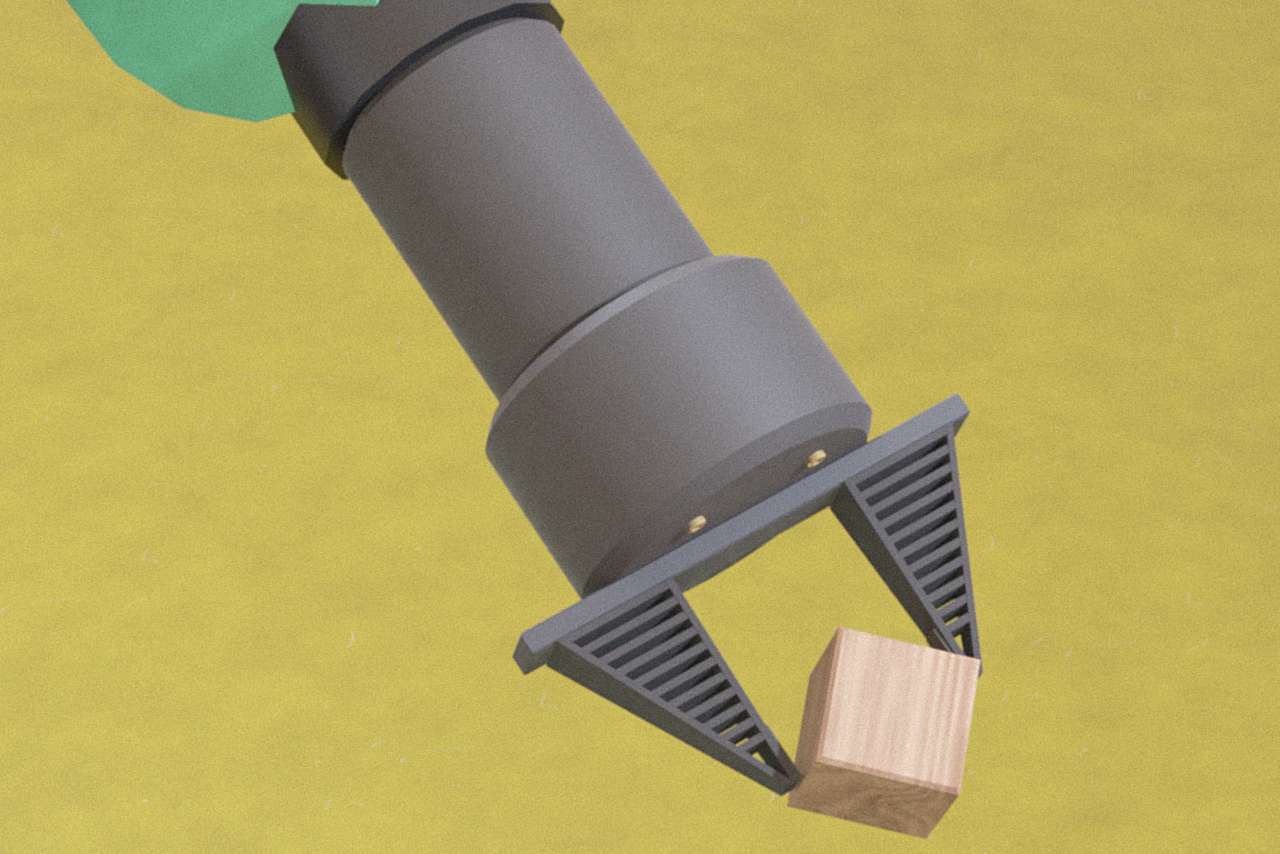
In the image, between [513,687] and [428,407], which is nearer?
[513,687]

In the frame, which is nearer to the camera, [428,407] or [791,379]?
[791,379]

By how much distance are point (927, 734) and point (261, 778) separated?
2.00 metres

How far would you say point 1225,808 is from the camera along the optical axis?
2829 mm

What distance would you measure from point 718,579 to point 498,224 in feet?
7.09

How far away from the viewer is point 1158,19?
3855 mm

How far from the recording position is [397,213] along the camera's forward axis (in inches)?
36.44

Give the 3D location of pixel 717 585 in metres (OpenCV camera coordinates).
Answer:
(0.061, 0.124, 3.053)

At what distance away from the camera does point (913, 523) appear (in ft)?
3.00

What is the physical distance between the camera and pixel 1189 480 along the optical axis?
3.18 metres

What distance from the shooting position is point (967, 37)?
12.533 ft

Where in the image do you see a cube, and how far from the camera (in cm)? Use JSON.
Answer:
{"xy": [884, 733], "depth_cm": 88.1}

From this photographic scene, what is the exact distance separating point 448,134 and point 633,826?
75.80 inches

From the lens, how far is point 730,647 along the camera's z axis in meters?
2.99

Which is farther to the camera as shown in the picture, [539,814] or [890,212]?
[890,212]

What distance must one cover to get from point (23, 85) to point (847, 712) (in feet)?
9.64

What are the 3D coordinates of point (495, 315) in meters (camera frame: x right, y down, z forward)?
(-0.034, -0.026, 0.910)

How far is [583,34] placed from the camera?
3.82m
